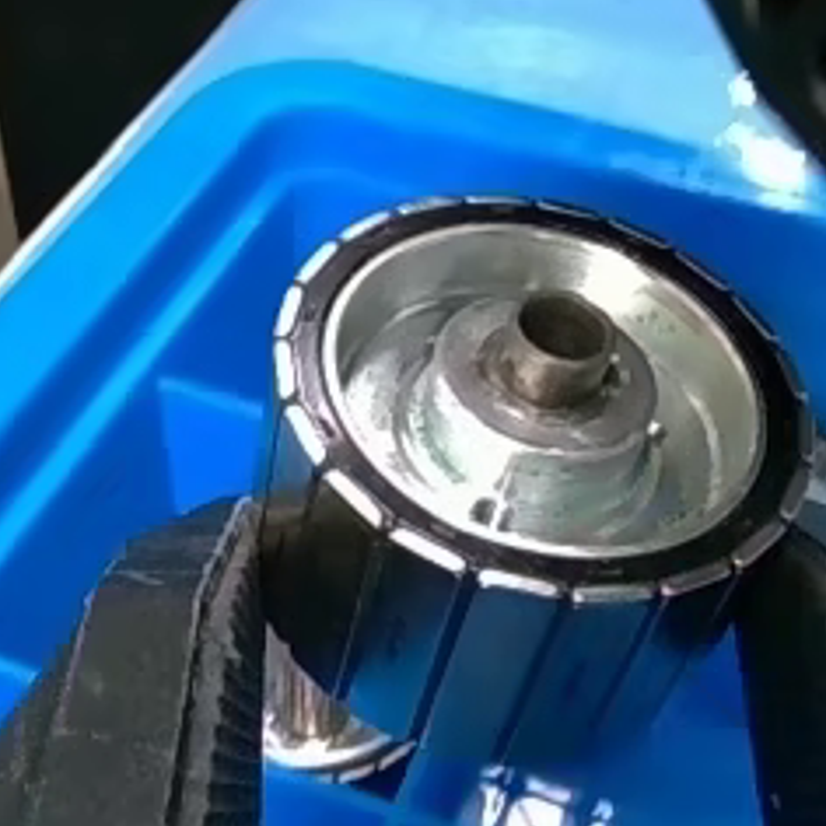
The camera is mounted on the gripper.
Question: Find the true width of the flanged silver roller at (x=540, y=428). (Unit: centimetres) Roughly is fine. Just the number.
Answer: 3

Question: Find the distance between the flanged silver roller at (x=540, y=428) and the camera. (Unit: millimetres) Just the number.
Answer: 85

